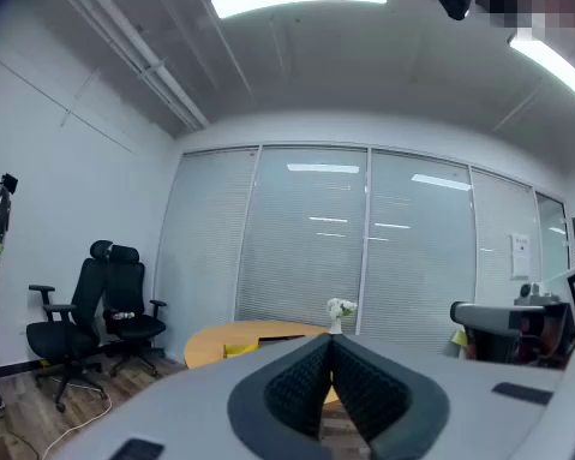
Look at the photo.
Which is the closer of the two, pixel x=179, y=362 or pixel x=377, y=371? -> pixel x=377, y=371
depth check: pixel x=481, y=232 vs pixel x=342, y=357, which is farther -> pixel x=481, y=232
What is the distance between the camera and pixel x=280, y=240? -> 1.60 m
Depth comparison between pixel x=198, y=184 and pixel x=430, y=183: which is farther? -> pixel x=198, y=184
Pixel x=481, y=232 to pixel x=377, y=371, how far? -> 2.05 m
